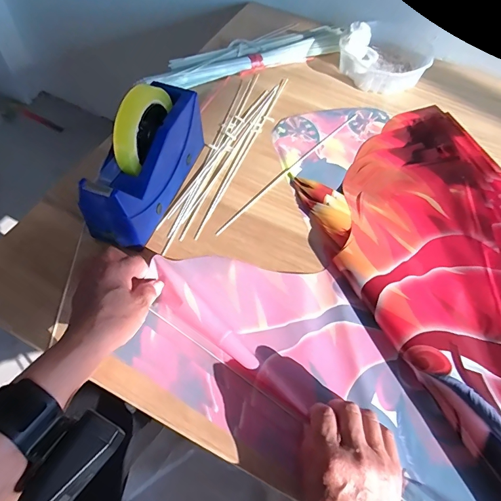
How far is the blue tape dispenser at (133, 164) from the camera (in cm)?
45.9
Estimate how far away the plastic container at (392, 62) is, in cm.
66.1
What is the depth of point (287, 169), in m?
0.551
